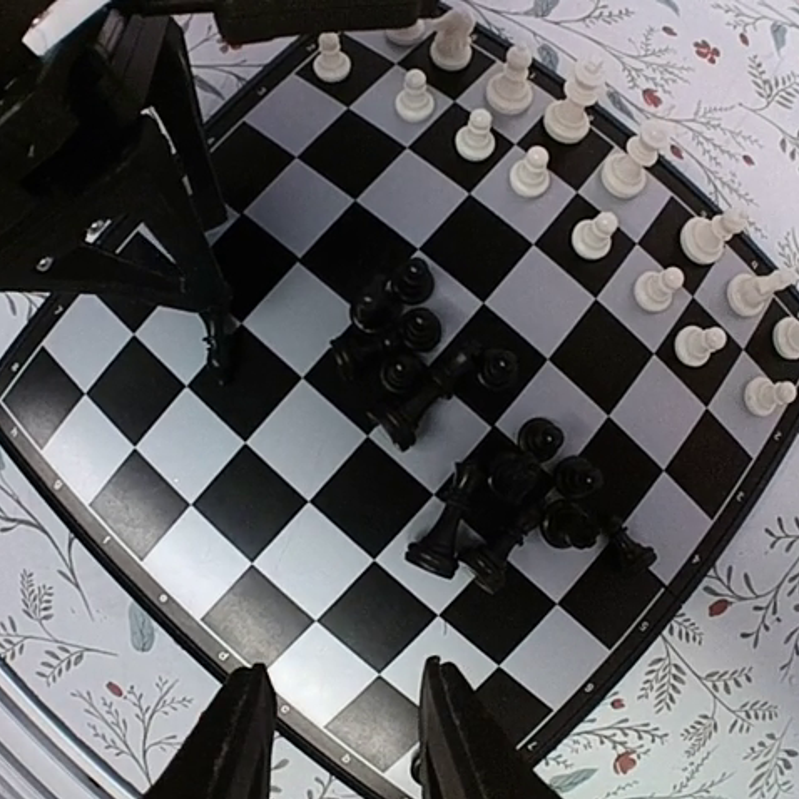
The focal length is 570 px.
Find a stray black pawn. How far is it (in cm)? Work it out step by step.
Pixel: (430, 552)
Opposite edges: (426, 568), (477, 467)
Size in the image = √((477 - 426)² + (568 - 467)²) = 113 px
Physical size ≈ 3.8 cm
Depth = focal length · physical size / size in the image = 570 · 3.8 / 113 = 19.2 cm
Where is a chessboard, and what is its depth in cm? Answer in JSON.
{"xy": [253, 508], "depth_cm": 20.4}
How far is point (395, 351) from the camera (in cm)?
19.8
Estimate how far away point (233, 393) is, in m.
0.209
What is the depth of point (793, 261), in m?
0.208
